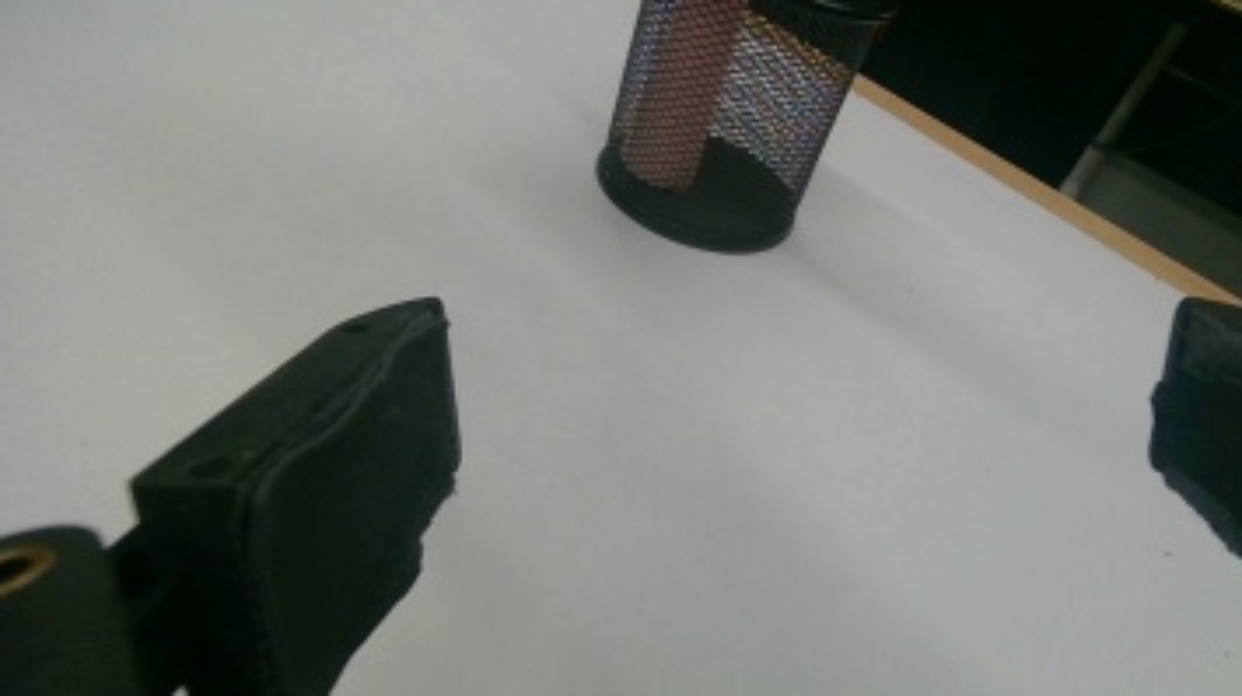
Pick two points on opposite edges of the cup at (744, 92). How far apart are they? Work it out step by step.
Real span ≈ 7.5 cm
Endpoints: (629, 62), (835, 117)
Apparent span = sqrt((835 - 629)^2 + (117 - 62)^2) = 213 px
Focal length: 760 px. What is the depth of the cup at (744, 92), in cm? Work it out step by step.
Depth = focal length * real span / apparent span = 760 * 7.5 / 213 = 26.8 cm
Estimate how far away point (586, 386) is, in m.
0.21
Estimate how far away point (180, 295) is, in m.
0.19
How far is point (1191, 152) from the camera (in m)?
1.58
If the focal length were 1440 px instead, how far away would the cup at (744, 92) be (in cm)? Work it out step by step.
Depth = focal length * real span / apparent span = 1440 * 7.5 / 213 = 50.7 cm
